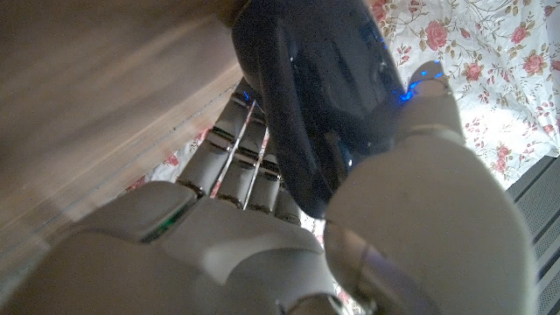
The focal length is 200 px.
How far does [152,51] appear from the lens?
0.085 m

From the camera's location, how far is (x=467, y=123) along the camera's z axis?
0.657m

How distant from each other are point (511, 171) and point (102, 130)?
3.914ft

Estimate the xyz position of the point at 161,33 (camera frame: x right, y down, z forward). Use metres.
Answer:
(-0.049, -0.048, 0.078)

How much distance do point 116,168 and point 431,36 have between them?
82.6 centimetres

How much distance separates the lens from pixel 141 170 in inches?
14.65

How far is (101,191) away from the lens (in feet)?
0.972

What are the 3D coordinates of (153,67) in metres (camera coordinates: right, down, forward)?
(-0.064, -0.044, 0.096)

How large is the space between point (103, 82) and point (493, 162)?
3.560 ft

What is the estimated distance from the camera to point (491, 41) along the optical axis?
0.679 meters

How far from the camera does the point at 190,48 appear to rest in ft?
0.338

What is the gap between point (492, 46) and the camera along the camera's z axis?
0.672 m

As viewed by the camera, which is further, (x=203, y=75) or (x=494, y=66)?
(x=494, y=66)

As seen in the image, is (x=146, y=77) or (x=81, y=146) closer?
(x=146, y=77)

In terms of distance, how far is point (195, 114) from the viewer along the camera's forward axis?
0.256 meters

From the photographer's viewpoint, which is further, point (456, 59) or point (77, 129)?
point (456, 59)

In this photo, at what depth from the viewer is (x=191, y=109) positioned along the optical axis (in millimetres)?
220

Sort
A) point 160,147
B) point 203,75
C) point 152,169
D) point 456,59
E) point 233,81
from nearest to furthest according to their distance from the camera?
point 203,75 → point 233,81 → point 160,147 → point 152,169 → point 456,59

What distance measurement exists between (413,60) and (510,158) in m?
0.578

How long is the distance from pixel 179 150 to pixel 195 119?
0.236m

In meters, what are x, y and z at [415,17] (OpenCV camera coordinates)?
(0.394, -0.407, 0.584)

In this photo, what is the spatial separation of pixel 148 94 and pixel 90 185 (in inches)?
7.19

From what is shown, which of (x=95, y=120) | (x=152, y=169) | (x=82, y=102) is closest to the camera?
(x=82, y=102)
